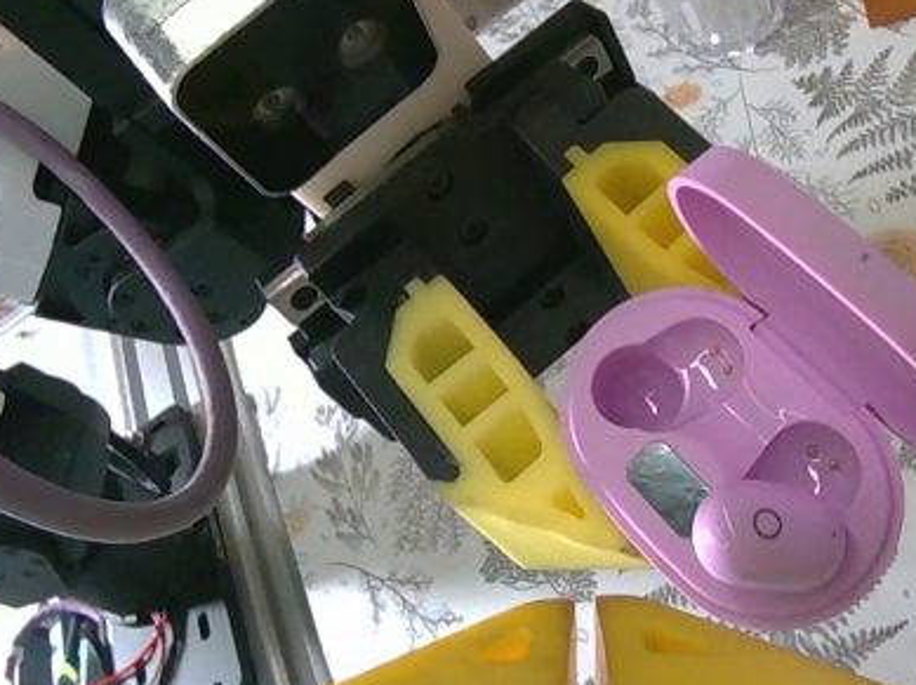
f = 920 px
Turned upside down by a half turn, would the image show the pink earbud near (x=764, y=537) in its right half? no
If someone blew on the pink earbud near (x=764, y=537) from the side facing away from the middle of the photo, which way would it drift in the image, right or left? left
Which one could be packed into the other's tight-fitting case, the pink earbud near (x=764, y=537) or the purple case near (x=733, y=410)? the pink earbud
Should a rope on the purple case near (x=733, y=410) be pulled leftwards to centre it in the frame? yes
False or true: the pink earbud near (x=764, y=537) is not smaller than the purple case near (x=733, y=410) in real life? false
